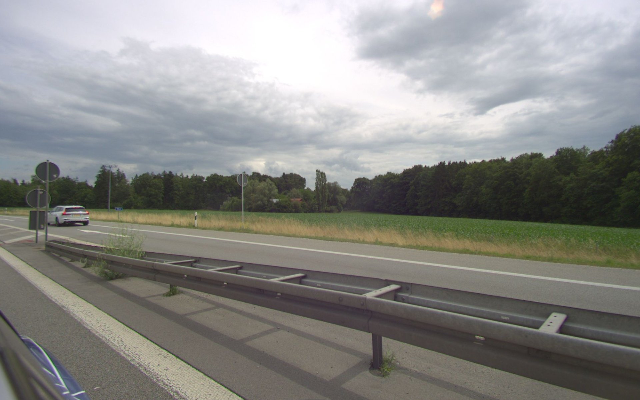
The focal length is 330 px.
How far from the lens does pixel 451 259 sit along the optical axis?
9308 millimetres

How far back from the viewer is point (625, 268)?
8317mm

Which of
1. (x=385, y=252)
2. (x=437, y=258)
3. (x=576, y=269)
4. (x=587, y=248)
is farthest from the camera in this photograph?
(x=587, y=248)

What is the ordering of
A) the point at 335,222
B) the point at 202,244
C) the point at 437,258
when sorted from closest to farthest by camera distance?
the point at 437,258
the point at 202,244
the point at 335,222

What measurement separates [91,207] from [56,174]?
1120cm

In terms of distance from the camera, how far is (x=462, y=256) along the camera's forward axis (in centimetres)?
983

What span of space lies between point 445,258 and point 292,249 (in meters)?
4.86

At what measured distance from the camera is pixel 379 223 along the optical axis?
186 ft

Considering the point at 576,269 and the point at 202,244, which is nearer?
the point at 576,269

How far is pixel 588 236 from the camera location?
39.1m

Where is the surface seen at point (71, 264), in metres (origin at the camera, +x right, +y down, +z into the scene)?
(-6.26, 1.64, 8.57)

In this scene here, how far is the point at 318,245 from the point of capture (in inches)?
505

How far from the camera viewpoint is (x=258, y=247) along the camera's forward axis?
12.2 meters

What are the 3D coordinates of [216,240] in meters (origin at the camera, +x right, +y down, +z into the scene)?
(-4.23, 1.74, 14.22)

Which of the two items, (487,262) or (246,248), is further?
(246,248)

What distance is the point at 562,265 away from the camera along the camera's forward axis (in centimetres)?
833

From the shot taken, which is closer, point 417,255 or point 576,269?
point 576,269

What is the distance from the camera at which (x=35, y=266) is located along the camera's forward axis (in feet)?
26.9

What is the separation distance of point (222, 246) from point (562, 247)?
70.6ft

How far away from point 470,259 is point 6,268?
1174 cm

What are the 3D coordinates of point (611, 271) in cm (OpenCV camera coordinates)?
(676, 160, 757)

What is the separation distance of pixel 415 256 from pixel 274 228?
27.5 meters

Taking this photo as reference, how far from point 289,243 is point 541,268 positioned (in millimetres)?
8311
